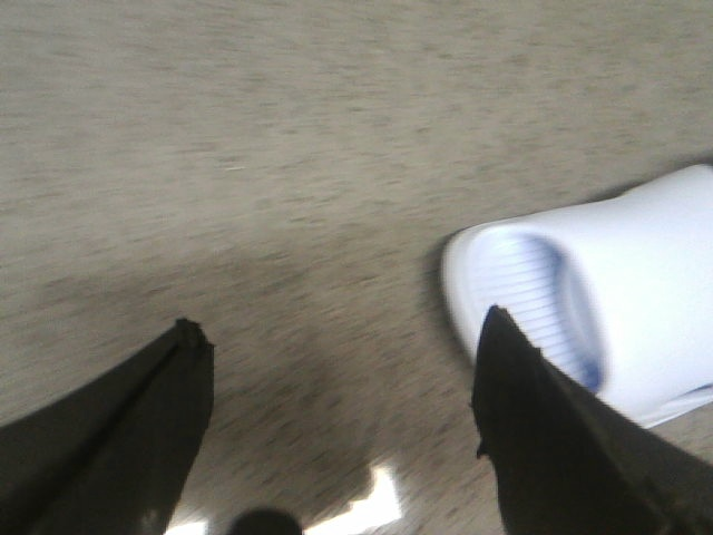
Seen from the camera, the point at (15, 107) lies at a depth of 235 mm.
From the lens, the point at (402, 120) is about 273 mm away.
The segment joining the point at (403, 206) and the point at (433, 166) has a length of 28 mm.
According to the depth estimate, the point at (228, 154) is 248 mm from the camera.
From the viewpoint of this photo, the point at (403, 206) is 258 mm away.
